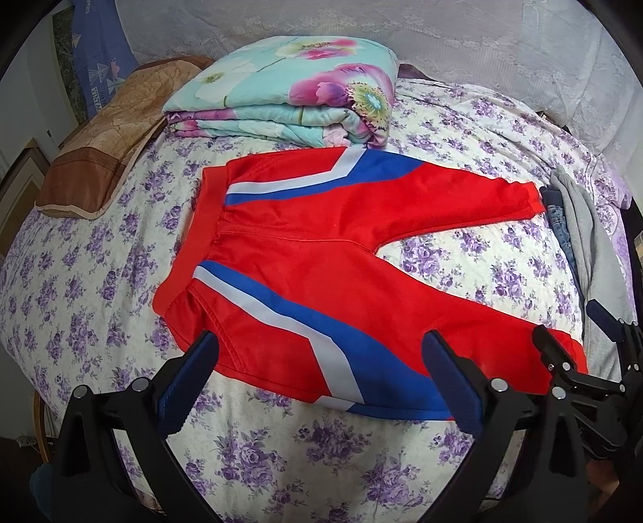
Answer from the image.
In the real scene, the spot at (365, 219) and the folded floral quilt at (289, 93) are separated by 23.6 cm, point to point.
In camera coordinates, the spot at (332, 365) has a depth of 21.5 cm.
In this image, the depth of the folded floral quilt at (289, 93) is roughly 31.7 cm.
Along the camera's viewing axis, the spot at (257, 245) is 28.8 cm out.
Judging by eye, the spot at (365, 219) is 30.0 cm from the camera.
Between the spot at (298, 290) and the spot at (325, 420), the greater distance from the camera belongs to the spot at (298, 290).
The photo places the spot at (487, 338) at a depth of 25.0 cm.
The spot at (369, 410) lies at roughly 20.3 cm from the camera.
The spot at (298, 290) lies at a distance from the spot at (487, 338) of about 24.4 cm.
